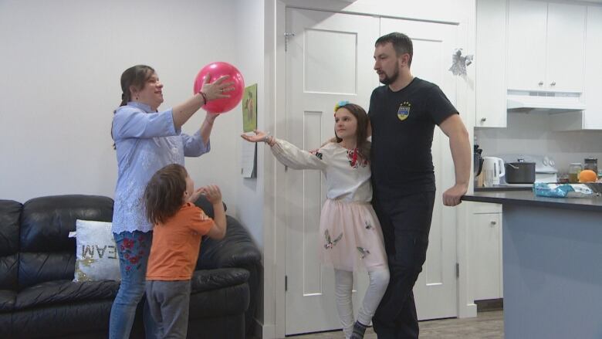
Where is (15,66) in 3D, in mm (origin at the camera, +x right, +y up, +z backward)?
(-1882, 676, -3143)

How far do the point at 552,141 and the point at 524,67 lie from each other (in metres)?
0.85

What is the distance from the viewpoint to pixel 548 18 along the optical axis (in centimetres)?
390

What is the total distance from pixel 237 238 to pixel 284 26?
1315mm

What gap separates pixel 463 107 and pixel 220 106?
73.2 inches

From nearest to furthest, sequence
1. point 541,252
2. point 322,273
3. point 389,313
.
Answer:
point 541,252, point 389,313, point 322,273

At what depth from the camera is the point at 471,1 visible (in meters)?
3.30

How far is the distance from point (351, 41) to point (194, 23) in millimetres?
1248

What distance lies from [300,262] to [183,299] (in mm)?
1047

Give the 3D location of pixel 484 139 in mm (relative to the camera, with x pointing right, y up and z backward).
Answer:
(1543, 253, -4020)

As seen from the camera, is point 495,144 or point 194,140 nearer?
point 194,140

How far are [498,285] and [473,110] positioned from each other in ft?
4.23

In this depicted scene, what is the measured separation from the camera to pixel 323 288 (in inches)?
117

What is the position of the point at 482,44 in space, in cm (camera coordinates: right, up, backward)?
(142, 97, -372)

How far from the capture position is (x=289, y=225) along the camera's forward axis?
2.91 metres

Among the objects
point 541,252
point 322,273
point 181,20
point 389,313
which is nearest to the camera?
point 541,252

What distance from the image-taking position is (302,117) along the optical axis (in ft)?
9.63

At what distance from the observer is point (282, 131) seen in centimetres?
288

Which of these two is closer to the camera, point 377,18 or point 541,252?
point 541,252

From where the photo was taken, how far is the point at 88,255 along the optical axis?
273cm

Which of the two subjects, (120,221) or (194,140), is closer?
(120,221)

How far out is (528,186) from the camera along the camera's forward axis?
375 centimetres

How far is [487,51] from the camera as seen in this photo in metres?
3.72
